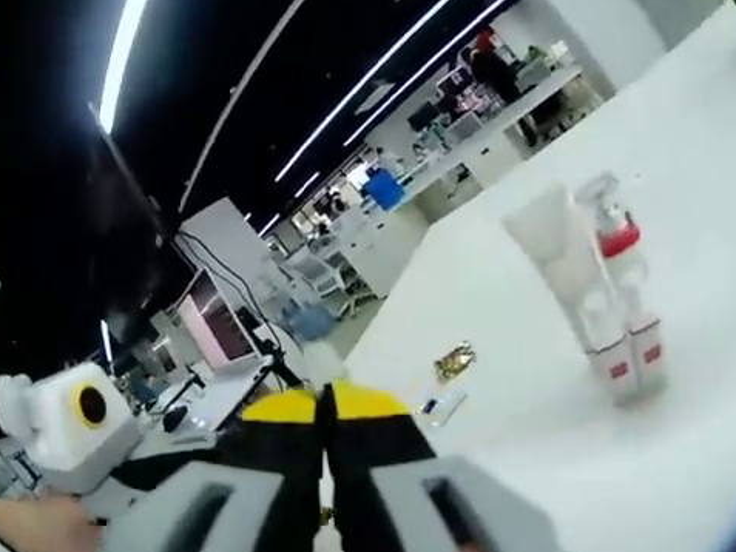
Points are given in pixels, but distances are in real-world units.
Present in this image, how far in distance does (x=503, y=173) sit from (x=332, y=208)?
3413 millimetres

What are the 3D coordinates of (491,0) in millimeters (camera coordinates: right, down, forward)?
(2300, -4448, 3645)

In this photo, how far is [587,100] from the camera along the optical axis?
75.75 inches

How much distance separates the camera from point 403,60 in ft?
15.237

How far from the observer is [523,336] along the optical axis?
1.260 feet

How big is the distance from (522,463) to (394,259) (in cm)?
275.2

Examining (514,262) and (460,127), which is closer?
(514,262)

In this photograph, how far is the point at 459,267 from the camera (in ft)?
2.401

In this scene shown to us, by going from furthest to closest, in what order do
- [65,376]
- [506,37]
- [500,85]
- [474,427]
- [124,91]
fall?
[506,37]
[500,85]
[124,91]
[474,427]
[65,376]

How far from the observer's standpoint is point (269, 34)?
2117mm

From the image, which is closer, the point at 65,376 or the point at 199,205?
the point at 65,376

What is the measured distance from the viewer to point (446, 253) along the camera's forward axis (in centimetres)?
87.5

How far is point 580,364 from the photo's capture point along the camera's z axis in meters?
0.272

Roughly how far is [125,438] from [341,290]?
3.472 metres

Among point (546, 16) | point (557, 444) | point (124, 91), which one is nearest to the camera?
point (557, 444)

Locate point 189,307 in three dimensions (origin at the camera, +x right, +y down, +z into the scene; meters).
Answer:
(-0.471, 0.095, 0.766)

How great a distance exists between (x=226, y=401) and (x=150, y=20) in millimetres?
2196

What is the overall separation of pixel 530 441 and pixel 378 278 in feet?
9.504

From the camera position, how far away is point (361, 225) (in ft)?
10.535

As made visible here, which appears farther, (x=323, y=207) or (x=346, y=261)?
(x=323, y=207)

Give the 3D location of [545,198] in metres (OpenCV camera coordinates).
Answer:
(0.131, -0.052, 0.206)

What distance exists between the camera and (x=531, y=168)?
2.859 feet

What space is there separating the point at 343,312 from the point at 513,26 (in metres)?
5.361
